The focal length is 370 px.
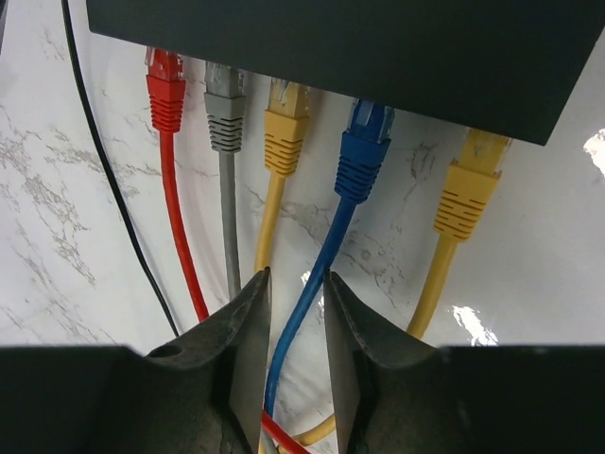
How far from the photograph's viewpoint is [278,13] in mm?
100

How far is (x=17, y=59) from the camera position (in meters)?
0.215

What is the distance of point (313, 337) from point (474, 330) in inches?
2.90

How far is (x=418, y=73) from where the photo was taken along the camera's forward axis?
89mm

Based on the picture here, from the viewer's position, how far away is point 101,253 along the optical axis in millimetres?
252

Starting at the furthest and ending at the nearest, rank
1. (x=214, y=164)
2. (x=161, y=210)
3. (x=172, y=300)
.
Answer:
(x=172, y=300) > (x=161, y=210) > (x=214, y=164)

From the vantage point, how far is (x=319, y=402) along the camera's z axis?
7.66 inches

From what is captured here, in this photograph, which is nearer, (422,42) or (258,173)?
(422,42)

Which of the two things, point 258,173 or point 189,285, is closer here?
point 258,173

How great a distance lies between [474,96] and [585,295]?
7.4 cm

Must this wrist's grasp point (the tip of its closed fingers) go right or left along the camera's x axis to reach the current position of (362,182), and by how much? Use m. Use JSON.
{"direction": "right", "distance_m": 0.021}

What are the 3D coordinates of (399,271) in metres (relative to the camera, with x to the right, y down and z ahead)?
(0.038, 0.017, 0.141)

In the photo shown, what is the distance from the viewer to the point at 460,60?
3.31 inches

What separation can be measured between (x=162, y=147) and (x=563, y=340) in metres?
0.165

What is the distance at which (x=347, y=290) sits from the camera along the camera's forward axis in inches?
4.66

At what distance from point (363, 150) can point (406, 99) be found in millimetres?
20

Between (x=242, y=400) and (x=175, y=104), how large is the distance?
0.375 feet

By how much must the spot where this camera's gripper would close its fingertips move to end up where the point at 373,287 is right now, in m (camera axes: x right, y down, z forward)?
(0.031, 0.003, 0.001)

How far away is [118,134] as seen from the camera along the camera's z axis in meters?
0.194

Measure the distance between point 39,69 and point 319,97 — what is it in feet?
0.589

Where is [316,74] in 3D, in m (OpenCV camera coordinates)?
(0.004, -0.042, 0.102)

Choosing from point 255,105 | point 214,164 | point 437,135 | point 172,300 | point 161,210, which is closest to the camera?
point 437,135

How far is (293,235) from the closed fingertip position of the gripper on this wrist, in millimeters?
21

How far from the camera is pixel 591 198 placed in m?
0.102

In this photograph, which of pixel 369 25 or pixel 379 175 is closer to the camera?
pixel 369 25

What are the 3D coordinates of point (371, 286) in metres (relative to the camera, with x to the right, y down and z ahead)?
(0.029, 0.024, 0.150)

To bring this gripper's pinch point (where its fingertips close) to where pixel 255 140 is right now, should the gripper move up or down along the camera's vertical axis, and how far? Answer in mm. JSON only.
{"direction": "up", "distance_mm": 57}
